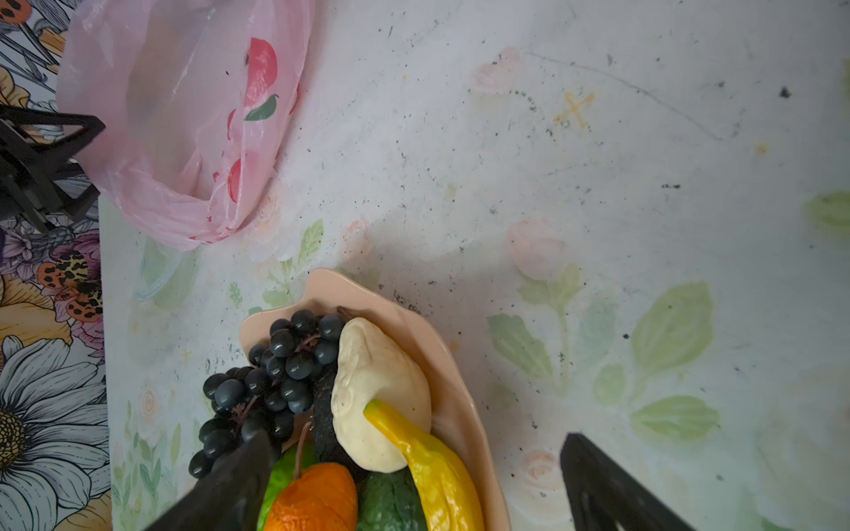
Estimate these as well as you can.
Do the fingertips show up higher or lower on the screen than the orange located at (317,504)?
Higher.
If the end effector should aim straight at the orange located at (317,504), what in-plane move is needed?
Left by 5.4 centimeters; down by 9.1 centimeters.
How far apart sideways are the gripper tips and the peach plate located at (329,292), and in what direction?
Left by 6.2 centimeters.
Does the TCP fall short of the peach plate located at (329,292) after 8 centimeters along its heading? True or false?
True.
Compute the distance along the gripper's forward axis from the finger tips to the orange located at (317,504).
Approx. 3.5 centimeters.
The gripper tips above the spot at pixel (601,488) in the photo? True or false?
True.
